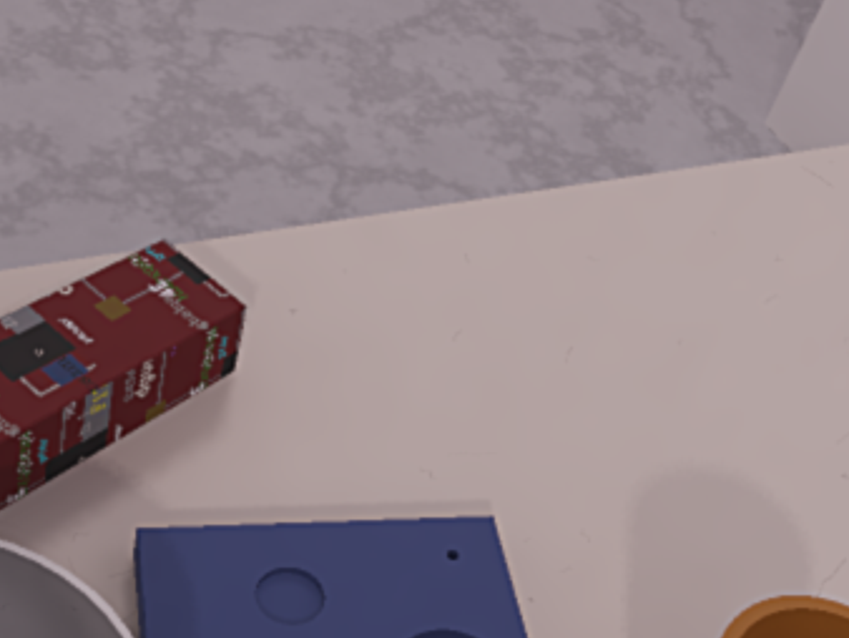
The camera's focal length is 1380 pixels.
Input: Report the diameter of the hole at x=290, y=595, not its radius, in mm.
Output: Around 23 millimeters.
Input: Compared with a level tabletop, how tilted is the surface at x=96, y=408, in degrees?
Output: Around 90°.
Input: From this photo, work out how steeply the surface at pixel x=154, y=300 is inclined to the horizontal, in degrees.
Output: Around 0°.
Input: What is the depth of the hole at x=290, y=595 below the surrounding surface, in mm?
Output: Around 3 millimeters.
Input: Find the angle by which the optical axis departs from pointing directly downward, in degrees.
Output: Around 47°.
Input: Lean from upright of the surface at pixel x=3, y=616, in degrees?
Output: Around 22°.
